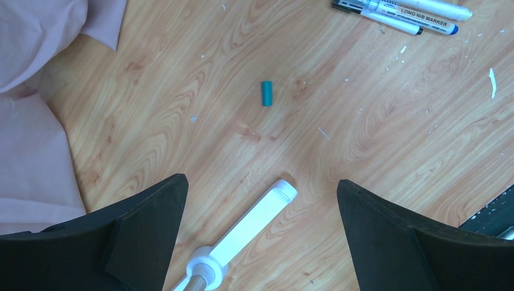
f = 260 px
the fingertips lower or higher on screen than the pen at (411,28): lower
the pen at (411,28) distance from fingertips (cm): 26.4
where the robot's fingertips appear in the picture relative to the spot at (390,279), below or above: above
